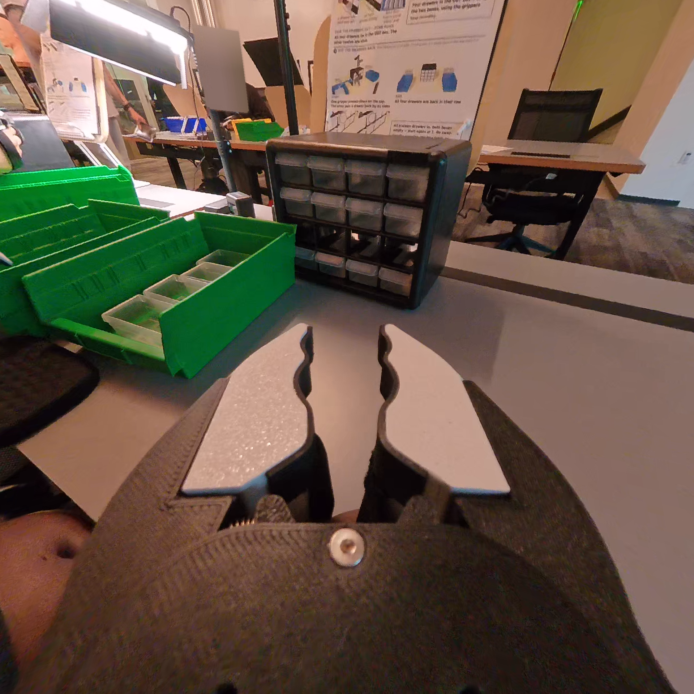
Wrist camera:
What's the depth of point (651, 345) in this frame in mm? It's about 409mm away.
Please compare point (411, 134) and point (560, 537) and say which is nearer to the camera. It looks like point (560, 537) is nearer.
Can you tell if point (513, 22) is closer to the camera than point (196, 310)? Write 1 for yes and 0 for no. 0
What's the distance between point (560, 537) and point (541, 238) in mm? Straight line: 3165mm.
Is point (394, 338) or point (541, 238) the nearer one? Point (394, 338) is closest.
What's the 3D distance point (411, 134) to point (196, 310) in mm? The distance is about 472mm.
